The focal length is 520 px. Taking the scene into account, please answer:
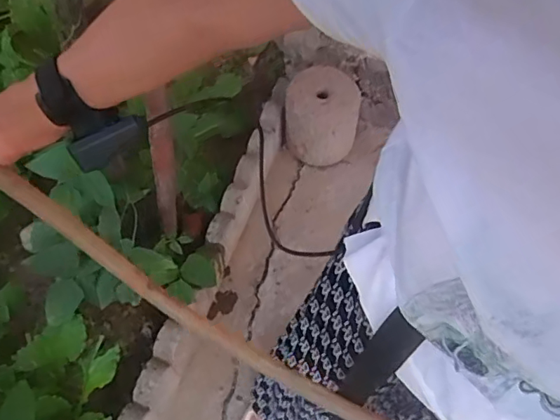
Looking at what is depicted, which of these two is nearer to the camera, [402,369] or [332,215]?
[402,369]

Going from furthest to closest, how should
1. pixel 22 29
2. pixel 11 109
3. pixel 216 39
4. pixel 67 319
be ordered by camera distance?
pixel 22 29
pixel 67 319
pixel 11 109
pixel 216 39

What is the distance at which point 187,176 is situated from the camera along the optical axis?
1.35 metres

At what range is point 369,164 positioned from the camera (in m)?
1.55

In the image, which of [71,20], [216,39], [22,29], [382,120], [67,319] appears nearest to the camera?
[216,39]

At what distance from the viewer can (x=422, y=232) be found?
306 millimetres

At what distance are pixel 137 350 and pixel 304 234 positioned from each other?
53.1 cm

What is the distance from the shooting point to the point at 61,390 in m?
1.17

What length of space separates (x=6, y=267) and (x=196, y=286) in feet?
1.66

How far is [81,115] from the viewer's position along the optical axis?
452 millimetres

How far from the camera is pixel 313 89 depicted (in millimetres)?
1427

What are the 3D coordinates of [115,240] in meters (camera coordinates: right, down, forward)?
(-0.354, 0.066, 1.120)

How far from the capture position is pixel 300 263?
1.38m

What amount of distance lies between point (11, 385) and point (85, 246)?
27.16 inches

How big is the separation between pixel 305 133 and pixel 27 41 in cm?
84.1

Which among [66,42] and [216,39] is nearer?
[216,39]

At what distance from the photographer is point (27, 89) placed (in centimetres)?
44.7

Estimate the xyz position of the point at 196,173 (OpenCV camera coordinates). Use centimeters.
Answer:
(-22.0, -9.7, 136.5)

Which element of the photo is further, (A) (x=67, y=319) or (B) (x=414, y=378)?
(A) (x=67, y=319)

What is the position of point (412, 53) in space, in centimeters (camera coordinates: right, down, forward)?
(6.4, -7.6, 25.1)

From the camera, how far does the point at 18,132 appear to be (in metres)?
0.46

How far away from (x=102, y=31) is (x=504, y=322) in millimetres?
356

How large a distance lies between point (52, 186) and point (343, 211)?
0.77 metres
